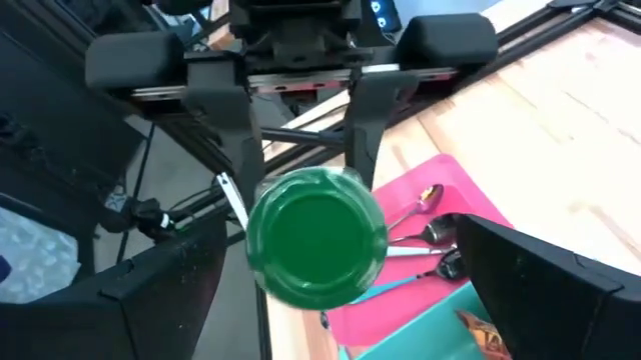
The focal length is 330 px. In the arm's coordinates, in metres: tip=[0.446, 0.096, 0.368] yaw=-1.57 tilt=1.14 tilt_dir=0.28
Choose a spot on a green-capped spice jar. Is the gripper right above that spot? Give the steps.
Green-capped spice jar: at (316, 229)
Spot straight below the gripper: (350, 234)
Error right in the image ≈ -0.006 m
Error up in the image ≈ -0.003 m
Image right, in the arm's axes = (cos(yaw), sin(yaw)) = (cos(-1.57), sin(-1.57)) = (0.001, -1.000)
Image up, in the arm's axes = (-sin(yaw), cos(yaw)) = (1.000, 0.001)
Move = error right × image right + error up × image up = -0.006 × (0.001, -1.000) + (-0.003) × (1.000, 0.001) = (-0.003, 0.006) m
New position = tip + move = (0.446, 0.096) + (-0.003, 0.006) = (0.443, 0.102) m
Length of the move = √((-0.003)² + 0.006²) = 0.007 m
Lined up (within 0.02 m)? 0.007 < 0.02, so yes
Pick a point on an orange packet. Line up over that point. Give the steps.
Orange packet: at (484, 331)
Spot straight below the gripper: (350, 234)
Error right in the image ≈ 0.005 m
Error up in the image ≈ 0.032 m, ignoring height (the point only appears below the landing spot because of the viewpoint)
Image right, in the arm's axes = (cos(yaw), sin(yaw)) = (cos(-1.57), sin(-1.57)) = (0.001, -1.000)
Image up, in the arm's axes = (-sin(yaw), cos(yaw)) = (1.000, 0.001)
Move = error right × image right + error up × image up = 0.005 × (0.001, -1.000) + 0.032 × (1.000, 0.001) = (0.032, -0.005) m
New position = tip + move = (0.446, 0.096) + (0.032, -0.005) = (0.478, 0.091) m
Length of the move = √(0.032² + (-0.005)²) = 0.032 m
Lined up before the move (within 0.02 m)? 0.032 ≥ 0.02, so no
